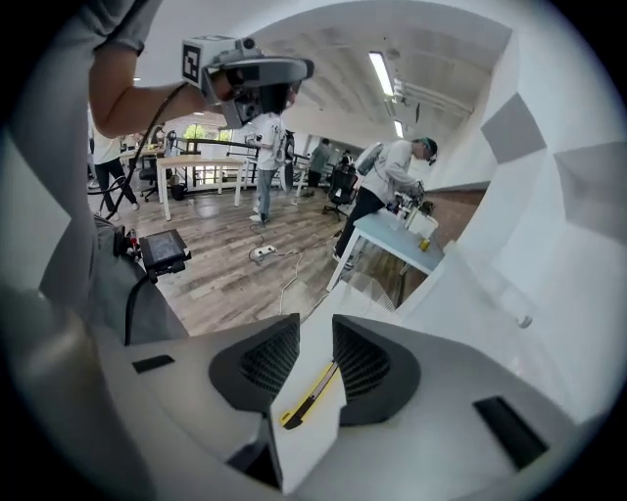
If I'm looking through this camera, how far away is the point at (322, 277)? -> about 154.2 centimeters
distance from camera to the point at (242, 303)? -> about 102.4 centimeters
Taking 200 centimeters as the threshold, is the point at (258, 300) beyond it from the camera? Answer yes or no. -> no
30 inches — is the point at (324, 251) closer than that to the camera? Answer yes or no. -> no
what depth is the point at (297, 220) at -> about 251.9 centimeters
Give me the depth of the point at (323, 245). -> about 210.9 centimeters
